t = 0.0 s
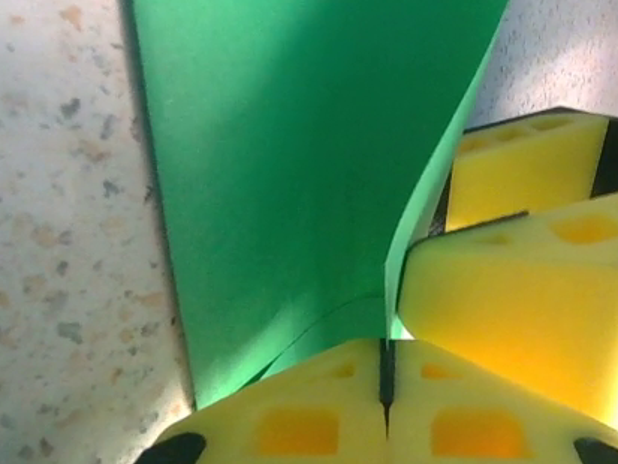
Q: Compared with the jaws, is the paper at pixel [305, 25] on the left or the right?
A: Left.
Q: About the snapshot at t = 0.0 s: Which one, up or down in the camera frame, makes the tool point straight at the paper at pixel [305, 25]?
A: Move the hand up.
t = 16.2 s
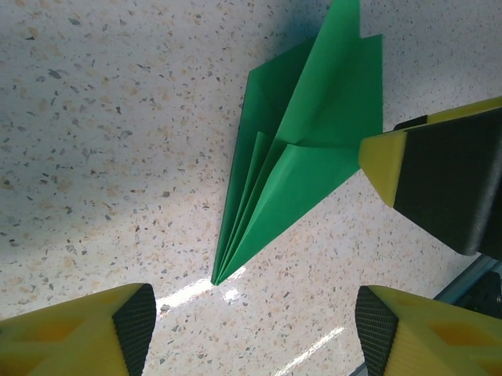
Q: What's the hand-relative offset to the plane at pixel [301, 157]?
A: Go 2.9 cm right, 0.2 cm up and 11.5 cm forward.
